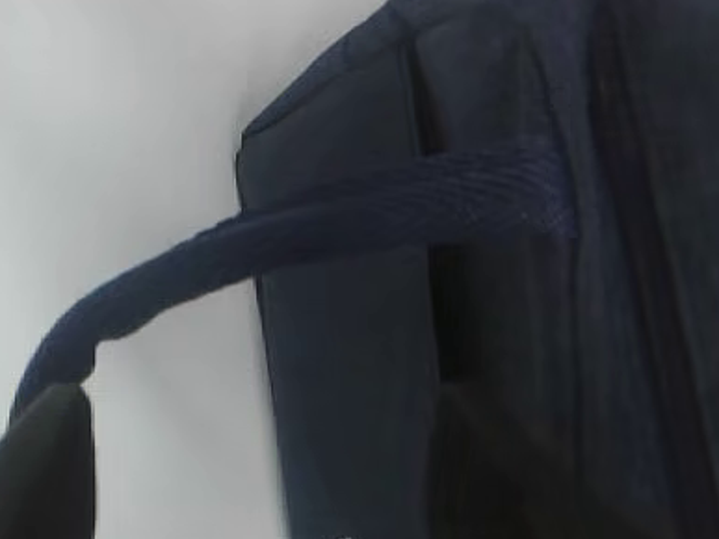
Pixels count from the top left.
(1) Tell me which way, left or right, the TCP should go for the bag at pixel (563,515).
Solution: Right
